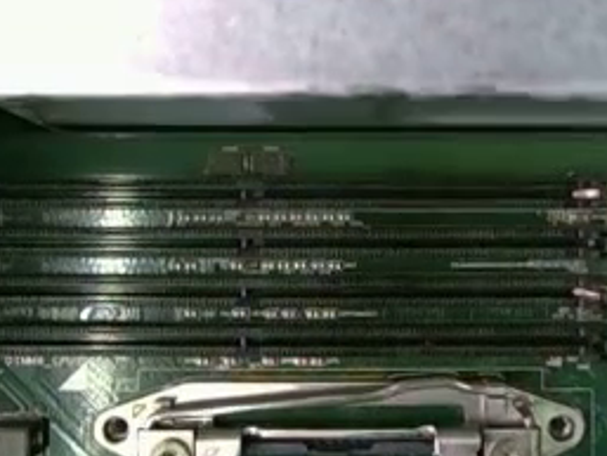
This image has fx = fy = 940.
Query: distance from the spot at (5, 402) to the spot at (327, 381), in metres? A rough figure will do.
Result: 0.07 m
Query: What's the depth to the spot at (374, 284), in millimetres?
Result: 198 mm
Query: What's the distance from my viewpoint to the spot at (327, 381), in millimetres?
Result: 200 mm
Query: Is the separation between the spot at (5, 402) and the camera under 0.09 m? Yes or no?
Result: No
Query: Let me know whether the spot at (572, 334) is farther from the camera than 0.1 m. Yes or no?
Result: Yes
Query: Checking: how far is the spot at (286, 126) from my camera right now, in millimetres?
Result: 199 mm
